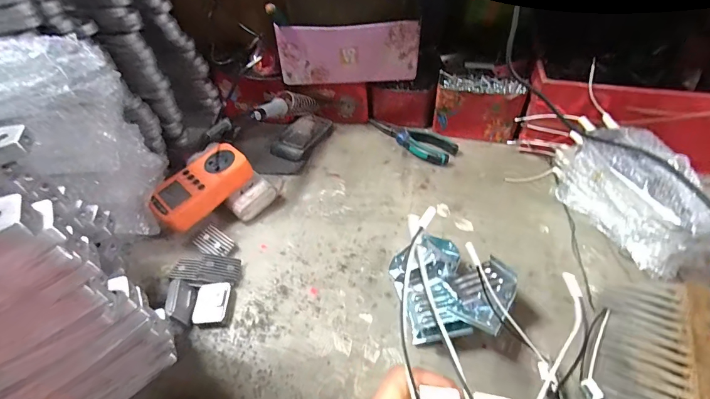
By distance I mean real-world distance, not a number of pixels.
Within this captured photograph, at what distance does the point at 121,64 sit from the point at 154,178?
159 millimetres

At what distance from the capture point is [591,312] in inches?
14.01

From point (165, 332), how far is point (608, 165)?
1.610ft

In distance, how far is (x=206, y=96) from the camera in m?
0.60

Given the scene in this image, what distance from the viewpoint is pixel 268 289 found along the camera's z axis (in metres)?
0.41

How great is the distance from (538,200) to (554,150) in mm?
84

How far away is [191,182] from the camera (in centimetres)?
46.7

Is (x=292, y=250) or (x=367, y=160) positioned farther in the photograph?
(x=367, y=160)

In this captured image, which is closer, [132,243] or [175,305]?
[175,305]

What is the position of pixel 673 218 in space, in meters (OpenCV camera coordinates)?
(0.304, 0.018, 0.342)

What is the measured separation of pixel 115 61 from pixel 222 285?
328 millimetres

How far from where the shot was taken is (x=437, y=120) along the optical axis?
1.888 feet

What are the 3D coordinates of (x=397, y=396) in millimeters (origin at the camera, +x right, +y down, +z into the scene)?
(24, 111, 202)

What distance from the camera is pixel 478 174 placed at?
1.702 feet

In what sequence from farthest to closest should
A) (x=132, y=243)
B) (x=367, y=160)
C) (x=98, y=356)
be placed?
(x=367, y=160) > (x=132, y=243) > (x=98, y=356)

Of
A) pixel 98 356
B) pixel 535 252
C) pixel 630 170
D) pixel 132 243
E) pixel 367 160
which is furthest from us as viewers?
pixel 367 160

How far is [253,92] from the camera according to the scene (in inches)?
24.83

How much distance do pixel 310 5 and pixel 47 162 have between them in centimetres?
44.3

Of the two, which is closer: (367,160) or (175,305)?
(175,305)

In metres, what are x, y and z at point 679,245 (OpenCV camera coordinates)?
(0.317, 0.045, 0.350)

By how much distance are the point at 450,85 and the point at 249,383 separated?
0.48m

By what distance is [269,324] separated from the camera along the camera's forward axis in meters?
0.38

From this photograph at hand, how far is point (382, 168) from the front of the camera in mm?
544
